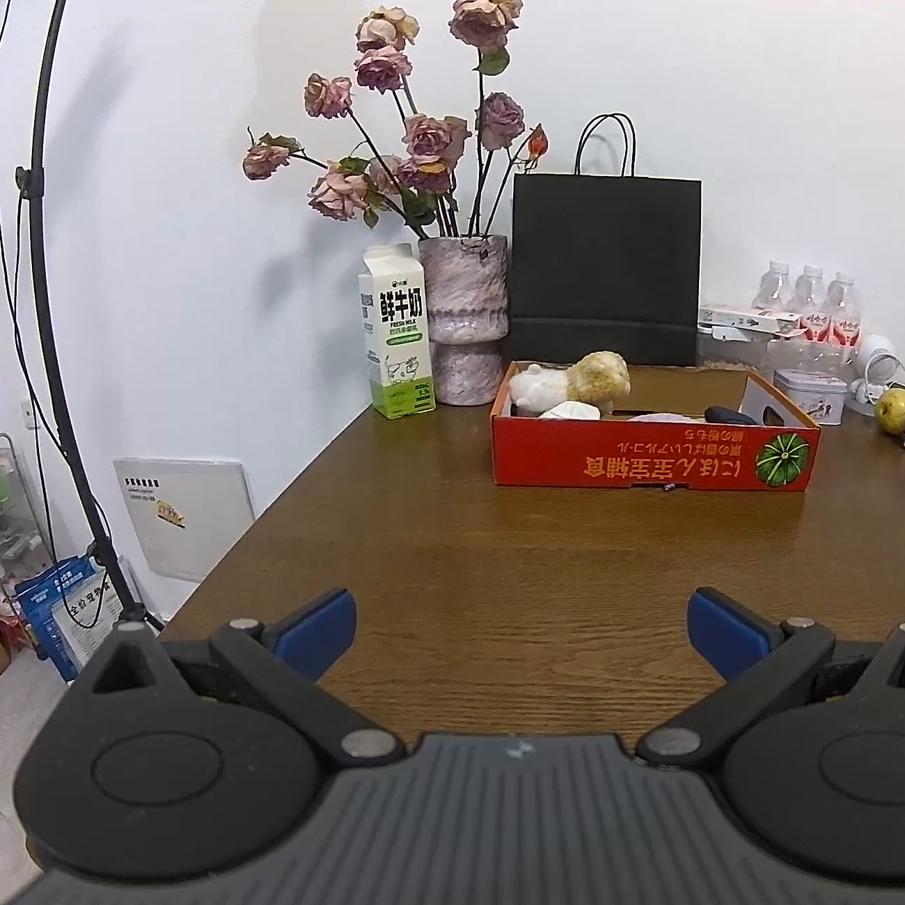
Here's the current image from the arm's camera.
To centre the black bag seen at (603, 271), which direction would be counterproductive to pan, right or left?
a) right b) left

b

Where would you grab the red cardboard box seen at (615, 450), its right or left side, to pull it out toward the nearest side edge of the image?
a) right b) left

a

